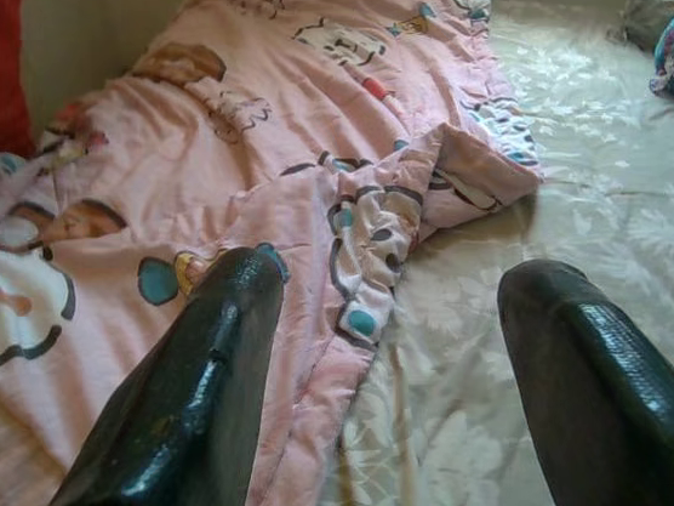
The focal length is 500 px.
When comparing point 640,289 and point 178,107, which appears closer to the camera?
point 640,289

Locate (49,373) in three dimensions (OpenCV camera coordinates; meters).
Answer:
(-0.215, 0.090, 0.368)

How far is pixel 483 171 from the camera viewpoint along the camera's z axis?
0.586 m

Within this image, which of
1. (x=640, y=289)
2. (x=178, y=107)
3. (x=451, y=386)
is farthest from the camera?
(x=178, y=107)

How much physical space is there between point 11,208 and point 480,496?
1.871 ft

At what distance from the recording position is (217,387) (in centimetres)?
6.2

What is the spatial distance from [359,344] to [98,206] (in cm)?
33.0

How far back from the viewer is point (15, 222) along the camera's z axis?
1.768 ft

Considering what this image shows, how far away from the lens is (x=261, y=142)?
25.81 inches

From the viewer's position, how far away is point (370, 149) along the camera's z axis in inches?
26.84

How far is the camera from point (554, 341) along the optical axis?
0.075 meters

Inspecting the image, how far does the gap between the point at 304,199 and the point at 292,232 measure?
47 mm

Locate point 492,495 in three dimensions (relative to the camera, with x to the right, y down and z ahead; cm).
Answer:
(12.1, 19.0, 37.3)

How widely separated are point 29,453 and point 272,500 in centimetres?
16.7

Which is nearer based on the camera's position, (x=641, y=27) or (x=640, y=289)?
(x=640, y=289)

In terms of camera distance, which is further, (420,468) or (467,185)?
(467,185)

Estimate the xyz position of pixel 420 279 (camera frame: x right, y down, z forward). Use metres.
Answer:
(0.091, 0.030, 0.534)

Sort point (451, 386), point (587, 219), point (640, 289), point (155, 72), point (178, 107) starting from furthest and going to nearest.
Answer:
point (155, 72)
point (178, 107)
point (587, 219)
point (640, 289)
point (451, 386)

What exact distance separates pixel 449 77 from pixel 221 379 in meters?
0.915

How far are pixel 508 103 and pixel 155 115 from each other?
57.8cm

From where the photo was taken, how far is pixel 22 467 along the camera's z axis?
1.084 feet

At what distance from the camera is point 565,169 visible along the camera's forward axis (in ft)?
2.369

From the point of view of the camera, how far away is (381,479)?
1.212ft
